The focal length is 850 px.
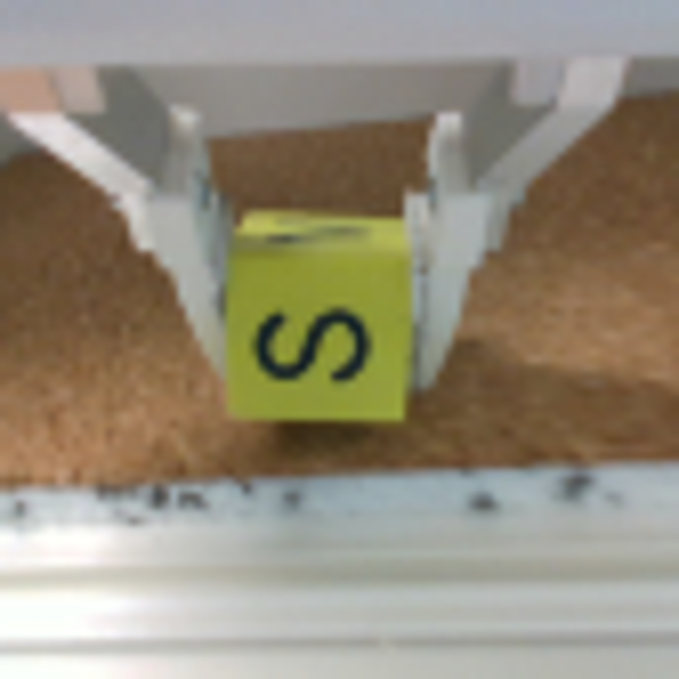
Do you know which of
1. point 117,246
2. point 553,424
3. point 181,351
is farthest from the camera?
point 117,246

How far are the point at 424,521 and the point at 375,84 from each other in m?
0.313

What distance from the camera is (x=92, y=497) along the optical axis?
0.172 m

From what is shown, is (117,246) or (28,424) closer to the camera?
(28,424)

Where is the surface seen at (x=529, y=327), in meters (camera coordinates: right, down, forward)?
(0.044, -0.003, 0.206)

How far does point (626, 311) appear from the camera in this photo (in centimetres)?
20.8

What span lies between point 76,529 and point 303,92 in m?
0.310

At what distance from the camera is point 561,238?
0.255m

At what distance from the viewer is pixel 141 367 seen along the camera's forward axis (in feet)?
0.693

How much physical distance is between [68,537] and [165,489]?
0.024 m

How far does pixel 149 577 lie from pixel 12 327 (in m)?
0.110

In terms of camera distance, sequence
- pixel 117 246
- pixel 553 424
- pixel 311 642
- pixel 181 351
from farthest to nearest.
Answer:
pixel 117 246
pixel 181 351
pixel 553 424
pixel 311 642

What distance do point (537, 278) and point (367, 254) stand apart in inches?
3.29

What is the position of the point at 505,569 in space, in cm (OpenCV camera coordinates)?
(2.8, 4.1, 15.4)

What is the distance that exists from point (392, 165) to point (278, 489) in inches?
9.07

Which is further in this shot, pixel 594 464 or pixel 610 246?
pixel 610 246

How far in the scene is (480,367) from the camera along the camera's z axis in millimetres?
192

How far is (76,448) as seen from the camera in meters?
0.183

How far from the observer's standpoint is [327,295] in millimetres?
163

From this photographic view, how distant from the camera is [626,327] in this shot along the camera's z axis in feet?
0.657

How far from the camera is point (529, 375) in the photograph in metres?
0.187

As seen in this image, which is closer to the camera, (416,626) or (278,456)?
(416,626)

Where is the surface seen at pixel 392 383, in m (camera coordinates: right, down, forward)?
(0.009, 0.009, 0.167)
